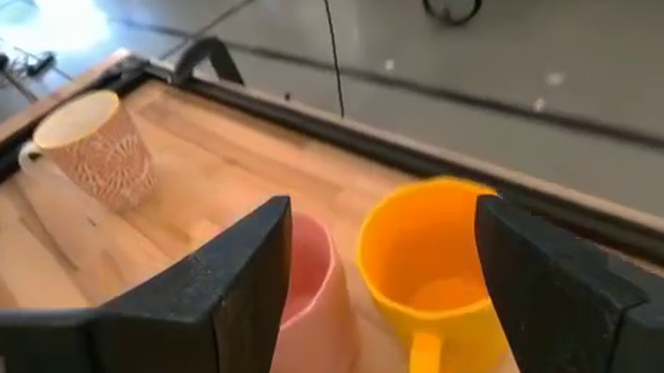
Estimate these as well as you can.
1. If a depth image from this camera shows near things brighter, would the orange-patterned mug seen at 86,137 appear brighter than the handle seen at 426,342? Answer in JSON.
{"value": "no"}
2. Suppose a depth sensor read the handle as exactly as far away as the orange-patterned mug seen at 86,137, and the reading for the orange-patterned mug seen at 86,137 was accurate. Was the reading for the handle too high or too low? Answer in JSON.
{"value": "too high"}
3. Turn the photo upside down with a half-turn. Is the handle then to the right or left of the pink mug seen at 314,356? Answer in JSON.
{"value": "left"}
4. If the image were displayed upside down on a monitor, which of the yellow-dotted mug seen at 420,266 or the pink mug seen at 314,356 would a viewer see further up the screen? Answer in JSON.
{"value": "the pink mug"}
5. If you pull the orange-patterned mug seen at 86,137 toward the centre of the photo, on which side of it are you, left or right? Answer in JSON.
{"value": "right"}
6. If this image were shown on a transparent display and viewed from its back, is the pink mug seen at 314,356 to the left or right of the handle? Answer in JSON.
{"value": "right"}
